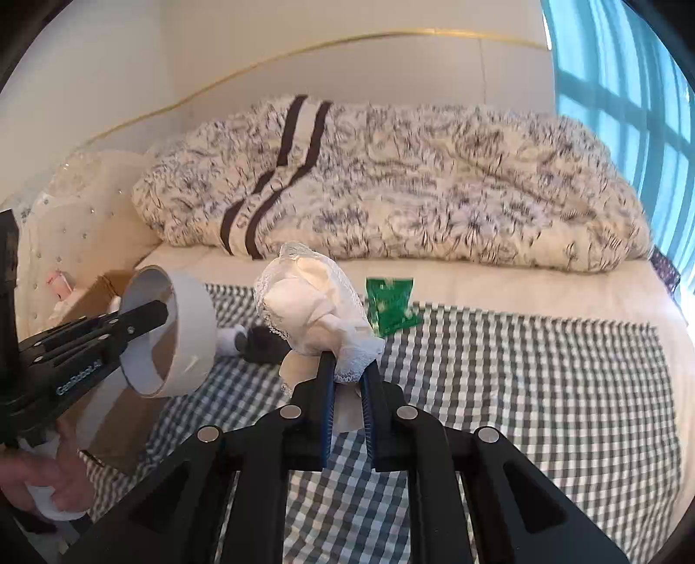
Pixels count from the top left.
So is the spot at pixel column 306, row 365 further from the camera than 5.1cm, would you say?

Yes.

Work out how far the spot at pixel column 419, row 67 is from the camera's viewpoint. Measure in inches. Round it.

30in.

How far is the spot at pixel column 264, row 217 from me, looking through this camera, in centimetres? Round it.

58cm.

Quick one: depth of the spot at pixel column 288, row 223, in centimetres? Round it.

54cm.

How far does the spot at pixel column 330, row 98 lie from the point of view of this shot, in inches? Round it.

38in.

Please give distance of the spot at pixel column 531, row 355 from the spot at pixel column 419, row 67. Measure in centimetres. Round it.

111cm.

